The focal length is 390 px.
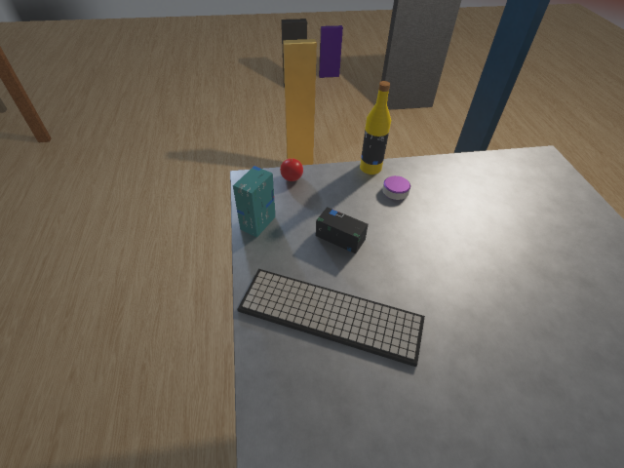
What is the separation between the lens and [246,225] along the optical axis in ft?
3.620

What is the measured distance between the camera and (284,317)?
0.926 meters

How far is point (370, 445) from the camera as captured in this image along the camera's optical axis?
0.761 metres

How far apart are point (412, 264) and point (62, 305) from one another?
186.5 cm

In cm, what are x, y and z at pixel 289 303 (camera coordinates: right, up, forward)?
(-5.6, -17.0, 95.1)

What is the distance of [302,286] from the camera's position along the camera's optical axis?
0.987 metres

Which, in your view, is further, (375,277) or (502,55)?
(502,55)

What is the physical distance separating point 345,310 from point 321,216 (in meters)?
0.276

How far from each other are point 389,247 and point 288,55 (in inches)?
60.57

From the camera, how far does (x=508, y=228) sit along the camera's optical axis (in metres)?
1.160

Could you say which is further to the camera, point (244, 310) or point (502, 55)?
point (502, 55)

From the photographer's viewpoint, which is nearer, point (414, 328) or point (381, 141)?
point (414, 328)

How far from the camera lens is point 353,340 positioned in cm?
89.1

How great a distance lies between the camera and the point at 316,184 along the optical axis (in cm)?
127.5

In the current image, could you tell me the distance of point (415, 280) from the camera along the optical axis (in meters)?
1.027

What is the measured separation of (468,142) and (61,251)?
95.58 inches

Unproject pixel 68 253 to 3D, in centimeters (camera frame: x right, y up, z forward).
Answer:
(-140.5, -11.5, 226.0)

